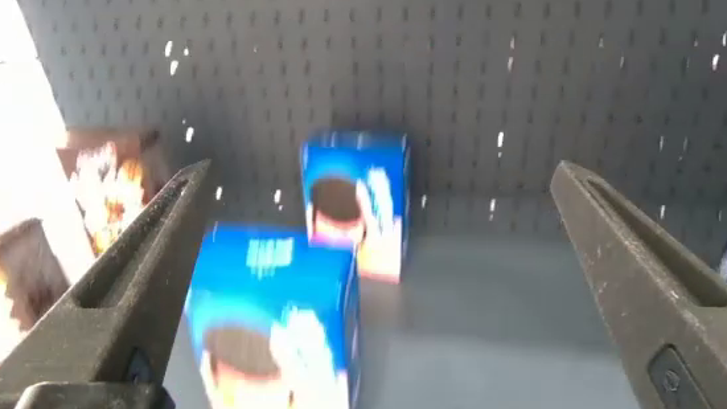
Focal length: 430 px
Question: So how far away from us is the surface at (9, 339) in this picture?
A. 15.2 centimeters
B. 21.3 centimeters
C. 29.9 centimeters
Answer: C. 29.9 centimeters

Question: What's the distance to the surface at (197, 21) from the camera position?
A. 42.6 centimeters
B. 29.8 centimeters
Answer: A. 42.6 centimeters

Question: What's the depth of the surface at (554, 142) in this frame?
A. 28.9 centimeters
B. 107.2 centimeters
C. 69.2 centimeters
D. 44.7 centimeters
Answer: D. 44.7 centimeters

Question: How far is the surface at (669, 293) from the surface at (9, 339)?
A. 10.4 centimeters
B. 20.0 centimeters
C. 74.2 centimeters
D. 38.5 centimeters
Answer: D. 38.5 centimeters

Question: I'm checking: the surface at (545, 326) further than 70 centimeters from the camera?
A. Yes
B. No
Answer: B. No

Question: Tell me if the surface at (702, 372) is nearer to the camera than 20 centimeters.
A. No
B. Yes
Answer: B. Yes

